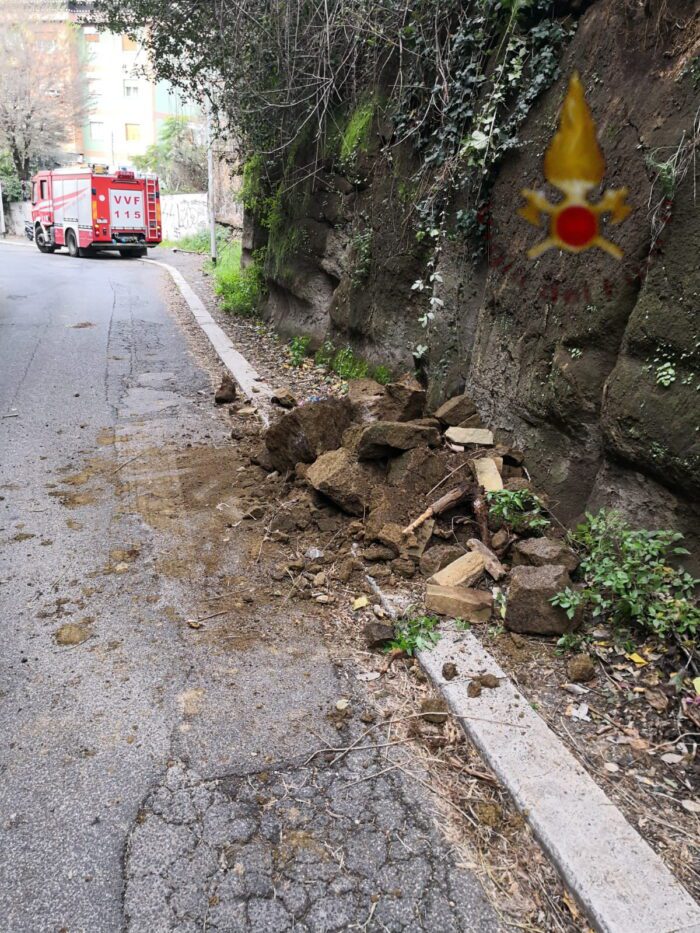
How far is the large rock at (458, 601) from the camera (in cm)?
357.8
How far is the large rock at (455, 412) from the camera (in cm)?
514.1
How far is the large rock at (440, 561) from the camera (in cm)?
396.7
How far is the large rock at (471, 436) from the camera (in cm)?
476.6
